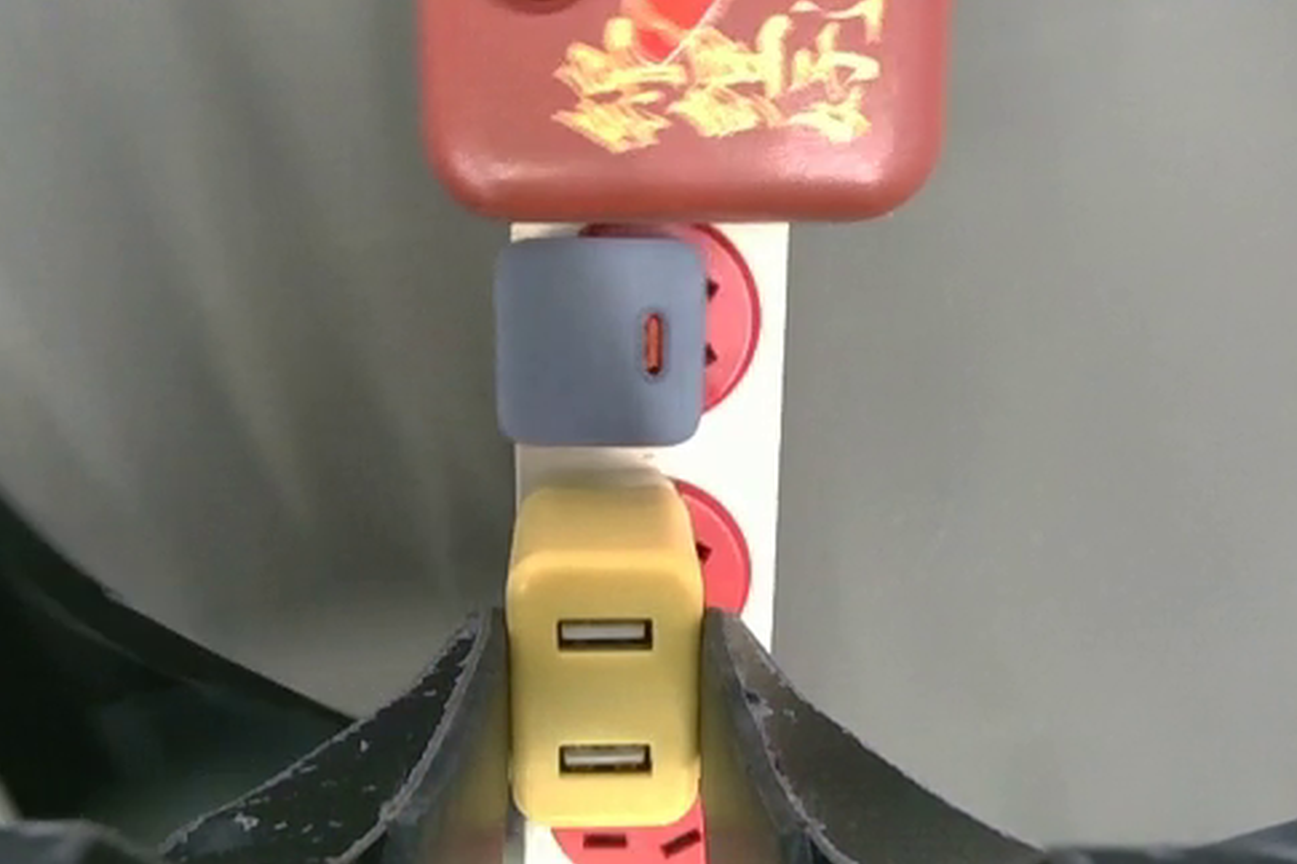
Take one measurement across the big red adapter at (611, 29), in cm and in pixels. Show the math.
True size ≈ 5.3 cm
Edges: (421, 29), (945, 29)
Apparent size = 945 - 421 = 524 px
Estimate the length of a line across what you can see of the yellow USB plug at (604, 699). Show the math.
True size ≈ 4.5 cm
Edges: (604, 488), (604, 825)
Apparent size = 825 - 488 = 337 px
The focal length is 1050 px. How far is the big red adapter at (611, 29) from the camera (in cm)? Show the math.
Distance from the camera = focal length · true size / apparent size = 1050 · 5.3 / 524 = 10.6 cm
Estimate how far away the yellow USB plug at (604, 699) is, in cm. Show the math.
Distance from the camera = focal length · true size / apparent size = 1050 · 4.5 / 337 = 14.0 cm
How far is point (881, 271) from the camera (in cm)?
21.3
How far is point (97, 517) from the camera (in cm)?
21.8
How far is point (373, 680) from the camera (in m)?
0.23
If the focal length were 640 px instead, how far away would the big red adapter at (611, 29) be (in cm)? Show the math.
Distance from the camera = focal length · true size / apparent size = 640 · 5.3 / 524 = 6.5 cm
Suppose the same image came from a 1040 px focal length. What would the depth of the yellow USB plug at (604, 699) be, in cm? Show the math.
Distance from the camera = focal length · true size / apparent size = 1040 · 4.5 / 337 = 13.9 cm
